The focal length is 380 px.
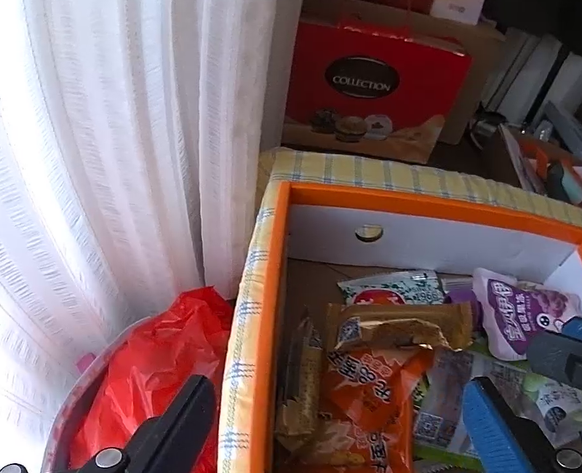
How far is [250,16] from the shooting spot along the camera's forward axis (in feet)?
0.731

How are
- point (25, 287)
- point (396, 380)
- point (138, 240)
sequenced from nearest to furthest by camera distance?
point (396, 380) < point (25, 287) < point (138, 240)

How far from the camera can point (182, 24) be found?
210mm

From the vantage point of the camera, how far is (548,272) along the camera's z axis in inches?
10.69

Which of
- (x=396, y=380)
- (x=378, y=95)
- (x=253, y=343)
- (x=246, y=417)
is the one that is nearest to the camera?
(x=246, y=417)

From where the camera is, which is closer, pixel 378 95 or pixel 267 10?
pixel 267 10

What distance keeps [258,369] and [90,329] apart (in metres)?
0.278

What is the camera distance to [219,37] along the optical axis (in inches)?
8.89

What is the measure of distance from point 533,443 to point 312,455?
14.6cm

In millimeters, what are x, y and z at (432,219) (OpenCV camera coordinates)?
(95, -13, 245)

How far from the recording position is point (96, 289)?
0.349m

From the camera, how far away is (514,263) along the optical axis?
0.887ft

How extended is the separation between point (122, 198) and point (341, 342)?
8.51 inches

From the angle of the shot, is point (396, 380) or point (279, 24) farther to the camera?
point (279, 24)

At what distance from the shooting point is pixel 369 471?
0.573ft

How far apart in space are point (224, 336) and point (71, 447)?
0.687 feet

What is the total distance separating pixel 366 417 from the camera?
19.1 centimetres

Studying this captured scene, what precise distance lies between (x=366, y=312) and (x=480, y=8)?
0.651 m

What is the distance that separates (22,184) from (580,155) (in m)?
1.138

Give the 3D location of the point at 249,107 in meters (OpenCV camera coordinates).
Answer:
(-0.034, -0.100, 0.282)

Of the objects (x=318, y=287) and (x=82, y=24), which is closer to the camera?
(x=82, y=24)

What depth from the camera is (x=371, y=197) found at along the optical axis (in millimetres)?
235

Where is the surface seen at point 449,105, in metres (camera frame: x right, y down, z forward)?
(0.259, -0.229, 0.577)
